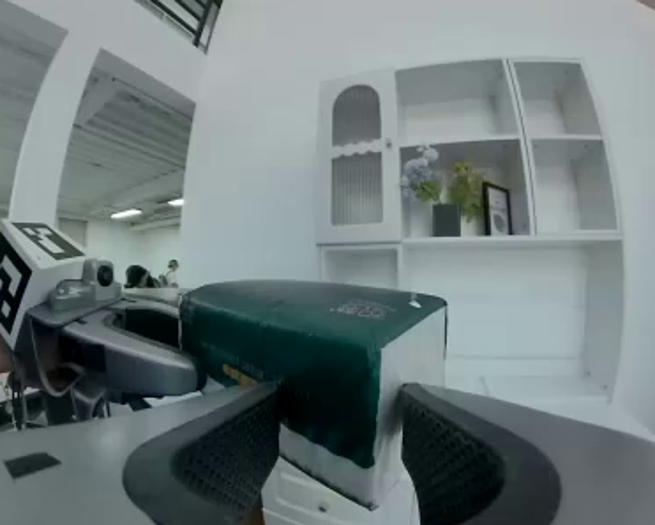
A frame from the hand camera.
The pack @ (316, 345) is how far from the camera? In mm, please. A rough figure will do.
Answer:
about 103 mm
Can you tell how far the surface at (262, 122) is from the camera? In mm, please. A rough figure will do.
Answer:
about 1398 mm
Estimate depth: the surface at (233, 59). In mm, please. A rough figure will do.
Answer:
about 1570 mm
whats closer to the camera the surface at (352, 126) or the surface at (126, 75)
Answer:
the surface at (352, 126)
For this image, is the camera closer to the surface at (265, 172) or not, when compared with the surface at (449, 350)? True or false?
Answer:
false
